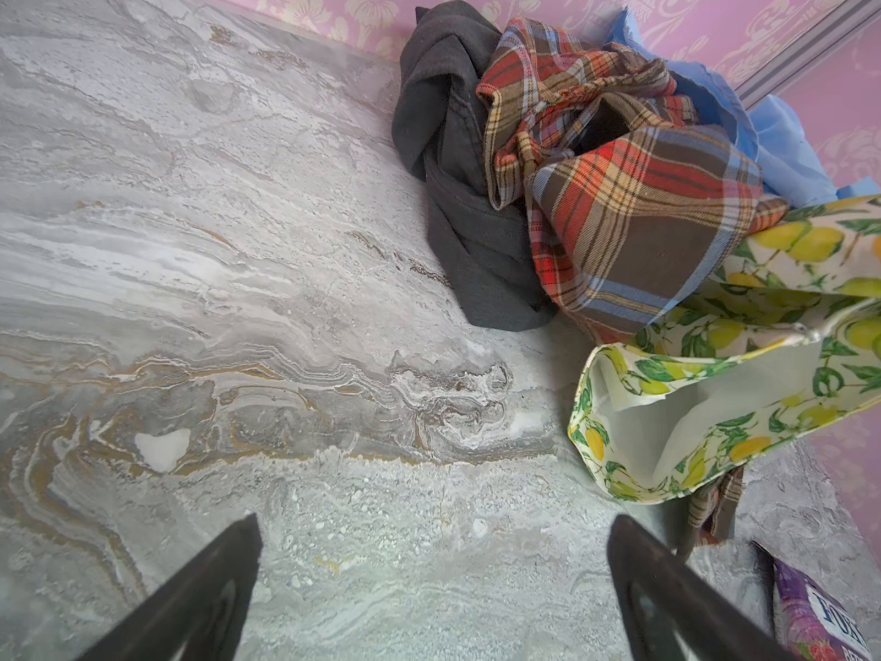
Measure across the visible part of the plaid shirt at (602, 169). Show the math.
Real size ~ 18.8 cm
Opposite edges: (499, 43), (698, 285)
Size in pixels = sqrt((698 - 499)**2 + (285 - 43)**2) = 313 px
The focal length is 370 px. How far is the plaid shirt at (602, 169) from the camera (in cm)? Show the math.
Depth = focal length * real size / size in pixels = 370 * 18.8 / 313 = 22.2 cm
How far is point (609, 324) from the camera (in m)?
0.230
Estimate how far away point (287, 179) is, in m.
0.262
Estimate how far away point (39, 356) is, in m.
0.163
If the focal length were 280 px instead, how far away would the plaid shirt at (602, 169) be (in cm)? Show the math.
Depth = focal length * real size / size in pixels = 280 * 18.8 / 313 = 16.8 cm
